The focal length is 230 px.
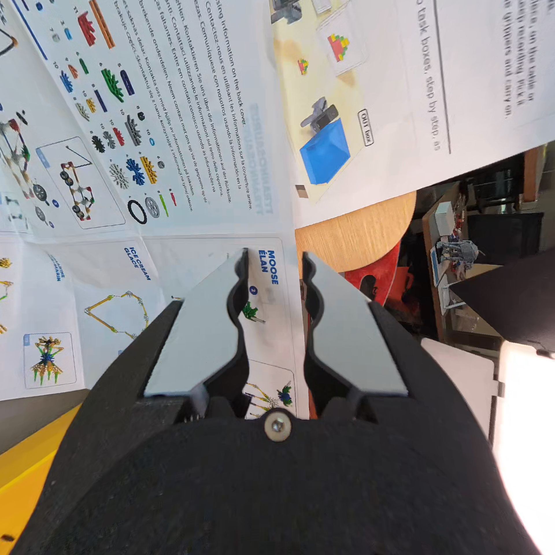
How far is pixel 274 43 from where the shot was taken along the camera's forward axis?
0.107 metres

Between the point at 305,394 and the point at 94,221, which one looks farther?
the point at 94,221

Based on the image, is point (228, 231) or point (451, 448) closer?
point (451, 448)

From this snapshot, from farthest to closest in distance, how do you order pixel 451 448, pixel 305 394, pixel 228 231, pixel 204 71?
1. pixel 305 394
2. pixel 228 231
3. pixel 204 71
4. pixel 451 448

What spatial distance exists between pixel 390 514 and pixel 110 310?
30.2cm

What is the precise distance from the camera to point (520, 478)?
200mm

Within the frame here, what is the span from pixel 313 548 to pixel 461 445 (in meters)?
0.039

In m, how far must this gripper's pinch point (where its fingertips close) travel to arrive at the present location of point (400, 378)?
0.103

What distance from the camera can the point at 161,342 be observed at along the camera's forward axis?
0.250ft

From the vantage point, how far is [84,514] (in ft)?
0.132

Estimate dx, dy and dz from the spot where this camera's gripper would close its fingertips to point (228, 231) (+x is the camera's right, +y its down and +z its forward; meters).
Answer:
(-0.033, -0.016, 0.002)

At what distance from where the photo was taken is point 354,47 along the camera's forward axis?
103mm

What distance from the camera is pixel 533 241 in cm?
187.6

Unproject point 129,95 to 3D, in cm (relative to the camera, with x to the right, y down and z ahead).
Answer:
(-8.5, -10.4, 13.3)

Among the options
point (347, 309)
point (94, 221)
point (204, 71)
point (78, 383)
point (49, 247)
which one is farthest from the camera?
point (78, 383)

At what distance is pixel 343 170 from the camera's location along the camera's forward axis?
0.128 meters

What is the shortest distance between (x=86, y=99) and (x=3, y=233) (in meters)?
0.243

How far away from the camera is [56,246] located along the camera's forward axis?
0.831ft

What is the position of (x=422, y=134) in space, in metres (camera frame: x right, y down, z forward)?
(0.070, -0.069, 0.112)

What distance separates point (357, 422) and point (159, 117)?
17.1cm

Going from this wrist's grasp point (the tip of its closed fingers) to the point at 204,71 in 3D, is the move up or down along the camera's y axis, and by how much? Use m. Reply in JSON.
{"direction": "up", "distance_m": 0.086}

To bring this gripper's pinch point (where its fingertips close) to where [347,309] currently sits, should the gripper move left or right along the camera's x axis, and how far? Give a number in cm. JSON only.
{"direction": "right", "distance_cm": 2.8}

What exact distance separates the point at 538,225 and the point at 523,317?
252.3cm

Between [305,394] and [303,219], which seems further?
[305,394]

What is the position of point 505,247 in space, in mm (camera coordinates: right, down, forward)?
(1903, -247, 1941)

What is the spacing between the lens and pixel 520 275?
164 mm

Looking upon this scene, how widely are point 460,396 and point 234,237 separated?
134mm
